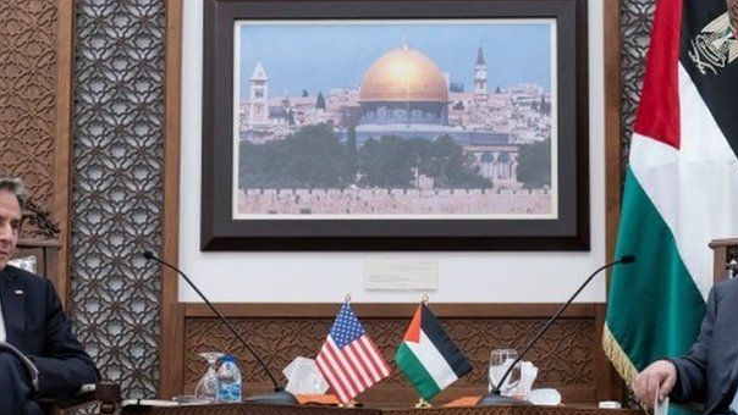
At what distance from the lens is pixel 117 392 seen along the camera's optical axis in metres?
4.31

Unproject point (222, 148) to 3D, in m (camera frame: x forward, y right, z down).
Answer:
(5.78, -0.48, -0.20)

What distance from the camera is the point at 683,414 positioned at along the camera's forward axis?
519 cm

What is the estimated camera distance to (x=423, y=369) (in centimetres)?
480

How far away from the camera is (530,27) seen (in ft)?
18.9

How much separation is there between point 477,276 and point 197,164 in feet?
3.27

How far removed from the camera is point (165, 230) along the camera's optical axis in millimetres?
5727

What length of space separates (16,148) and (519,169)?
5.46ft

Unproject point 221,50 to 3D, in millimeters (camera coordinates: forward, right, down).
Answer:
(5803, -486, -518)

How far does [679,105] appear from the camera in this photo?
17.9ft

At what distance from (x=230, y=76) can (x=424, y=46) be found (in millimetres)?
648

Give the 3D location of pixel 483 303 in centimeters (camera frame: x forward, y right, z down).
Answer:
(565, 37, 31)

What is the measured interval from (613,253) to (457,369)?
3.29 feet

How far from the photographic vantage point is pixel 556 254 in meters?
5.67

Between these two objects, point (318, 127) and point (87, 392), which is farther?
point (318, 127)

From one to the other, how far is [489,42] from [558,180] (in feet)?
1.68

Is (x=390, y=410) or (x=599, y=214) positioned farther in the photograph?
(x=599, y=214)

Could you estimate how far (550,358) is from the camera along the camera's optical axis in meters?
5.63

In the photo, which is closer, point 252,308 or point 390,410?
point 390,410

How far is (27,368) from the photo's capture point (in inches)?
168

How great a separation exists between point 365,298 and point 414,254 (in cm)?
21
